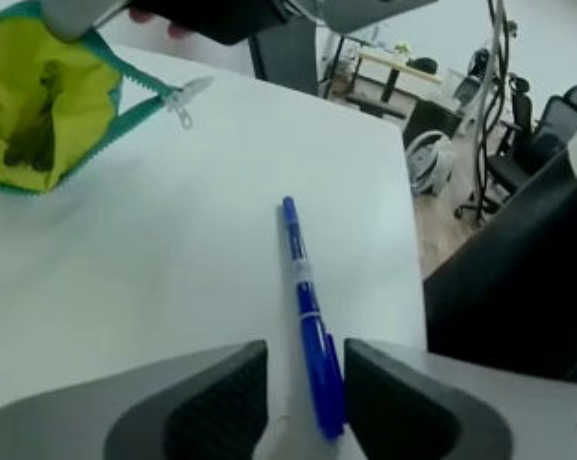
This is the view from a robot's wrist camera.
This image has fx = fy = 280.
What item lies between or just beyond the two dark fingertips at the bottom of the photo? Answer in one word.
Pen

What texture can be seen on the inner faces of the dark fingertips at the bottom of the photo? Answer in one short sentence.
The dark fingertips have a ridged texture.

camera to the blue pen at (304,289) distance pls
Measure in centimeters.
13.9cm

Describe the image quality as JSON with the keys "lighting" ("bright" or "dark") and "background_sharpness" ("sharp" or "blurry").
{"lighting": "bright", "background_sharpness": "blurry"}

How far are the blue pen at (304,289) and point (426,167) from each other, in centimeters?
175.7cm

